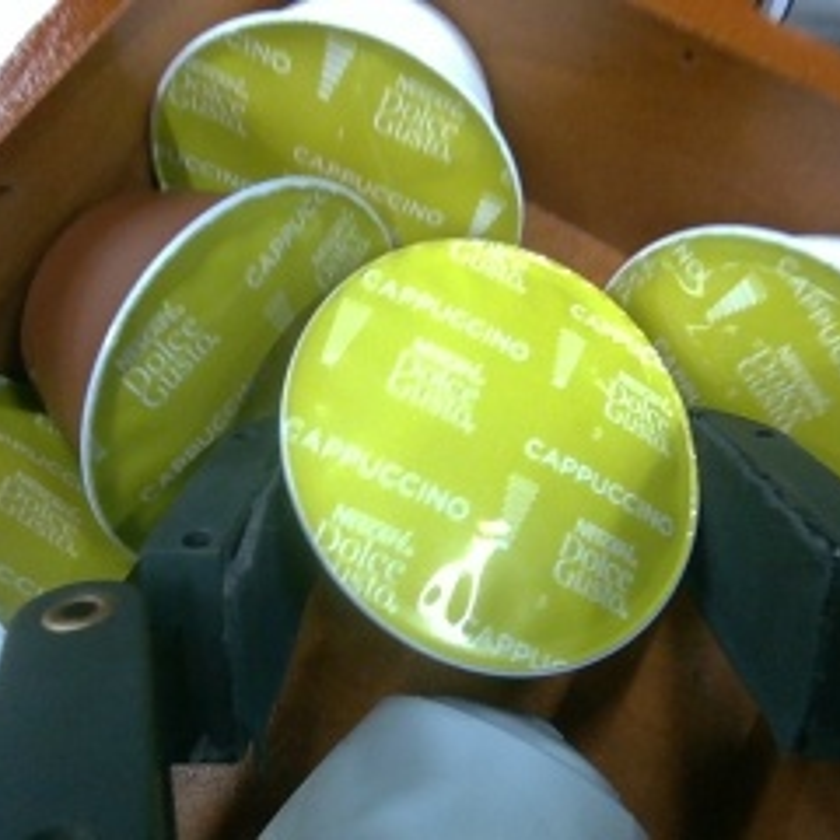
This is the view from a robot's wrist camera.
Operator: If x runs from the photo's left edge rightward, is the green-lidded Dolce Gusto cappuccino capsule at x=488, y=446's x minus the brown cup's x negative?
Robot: no
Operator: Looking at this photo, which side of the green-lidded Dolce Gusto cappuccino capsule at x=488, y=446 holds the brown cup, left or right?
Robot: left
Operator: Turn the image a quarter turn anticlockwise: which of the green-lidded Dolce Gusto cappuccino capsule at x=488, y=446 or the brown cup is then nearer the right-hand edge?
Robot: the green-lidded Dolce Gusto cappuccino capsule
